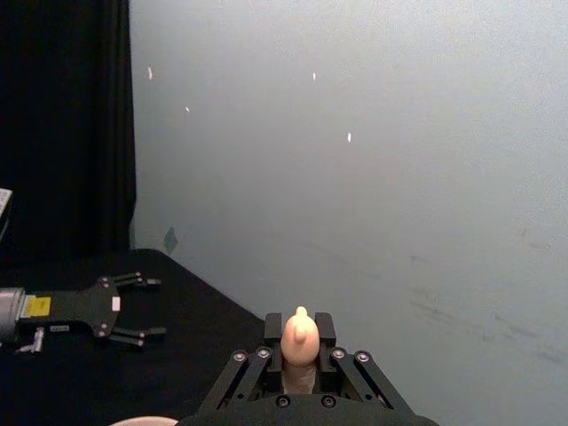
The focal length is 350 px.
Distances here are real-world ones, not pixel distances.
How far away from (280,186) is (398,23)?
0.30 m

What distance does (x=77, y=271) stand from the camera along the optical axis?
0.76m

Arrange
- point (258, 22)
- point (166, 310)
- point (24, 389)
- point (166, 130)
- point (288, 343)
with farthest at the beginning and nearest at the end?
point (166, 130)
point (166, 310)
point (258, 22)
point (24, 389)
point (288, 343)

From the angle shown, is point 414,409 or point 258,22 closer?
point 414,409

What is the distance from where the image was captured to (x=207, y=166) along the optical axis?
748 mm

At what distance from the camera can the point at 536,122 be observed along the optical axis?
1.143ft

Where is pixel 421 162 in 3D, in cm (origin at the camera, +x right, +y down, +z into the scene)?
(17.4, -6.3, 43.4)

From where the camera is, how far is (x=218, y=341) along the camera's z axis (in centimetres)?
58.6

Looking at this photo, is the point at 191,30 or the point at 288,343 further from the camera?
the point at 191,30

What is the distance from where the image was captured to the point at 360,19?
0.47 meters

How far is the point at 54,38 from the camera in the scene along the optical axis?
0.82 meters

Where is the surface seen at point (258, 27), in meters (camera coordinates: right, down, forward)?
(-0.040, -0.323, 0.603)

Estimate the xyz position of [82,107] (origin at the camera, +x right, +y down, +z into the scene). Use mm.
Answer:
(-518, -274, 899)

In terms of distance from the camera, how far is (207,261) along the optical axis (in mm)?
786

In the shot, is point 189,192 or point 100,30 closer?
point 189,192

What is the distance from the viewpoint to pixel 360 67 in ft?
1.56

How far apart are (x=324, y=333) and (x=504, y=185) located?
329 mm

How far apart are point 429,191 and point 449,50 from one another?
0.16m

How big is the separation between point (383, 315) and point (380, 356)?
0.206ft

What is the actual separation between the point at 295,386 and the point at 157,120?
0.85 meters

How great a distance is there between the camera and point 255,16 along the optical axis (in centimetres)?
60.7

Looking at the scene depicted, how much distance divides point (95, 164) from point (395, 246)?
0.84 m

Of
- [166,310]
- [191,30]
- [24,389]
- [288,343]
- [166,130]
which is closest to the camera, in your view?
[288,343]
